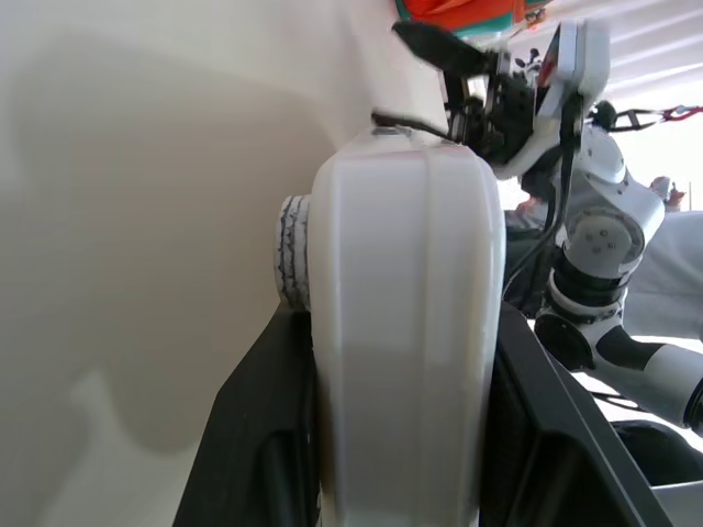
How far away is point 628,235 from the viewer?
0.31 m

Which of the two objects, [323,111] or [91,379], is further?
[323,111]

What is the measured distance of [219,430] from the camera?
0.184ft

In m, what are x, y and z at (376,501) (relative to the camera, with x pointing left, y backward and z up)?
(-0.004, -0.065, -0.036)

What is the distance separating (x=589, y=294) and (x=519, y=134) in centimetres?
17.3

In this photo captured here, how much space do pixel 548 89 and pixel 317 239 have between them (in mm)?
229

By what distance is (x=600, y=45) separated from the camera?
0.22 m

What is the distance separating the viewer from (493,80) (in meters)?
0.27

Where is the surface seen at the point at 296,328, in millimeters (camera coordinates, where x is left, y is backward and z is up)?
(9, -72, -11)

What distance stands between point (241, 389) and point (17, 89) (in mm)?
95

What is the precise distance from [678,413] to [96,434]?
40.2 cm

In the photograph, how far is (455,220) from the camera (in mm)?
57

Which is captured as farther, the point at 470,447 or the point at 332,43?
the point at 332,43

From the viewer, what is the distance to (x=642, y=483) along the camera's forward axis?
55 mm

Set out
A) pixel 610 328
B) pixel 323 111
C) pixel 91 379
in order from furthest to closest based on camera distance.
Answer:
pixel 610 328
pixel 323 111
pixel 91 379

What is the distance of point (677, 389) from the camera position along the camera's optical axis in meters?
0.34

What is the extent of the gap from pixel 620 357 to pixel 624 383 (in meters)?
0.02

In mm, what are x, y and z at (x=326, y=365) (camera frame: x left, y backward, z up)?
(4, -62, -14)

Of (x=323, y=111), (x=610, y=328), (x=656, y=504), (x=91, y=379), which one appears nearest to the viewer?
(x=656, y=504)

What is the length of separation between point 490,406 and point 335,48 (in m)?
0.26

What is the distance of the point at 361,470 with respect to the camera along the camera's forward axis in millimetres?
64

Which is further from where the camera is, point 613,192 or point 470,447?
point 613,192

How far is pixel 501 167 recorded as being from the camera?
281 mm
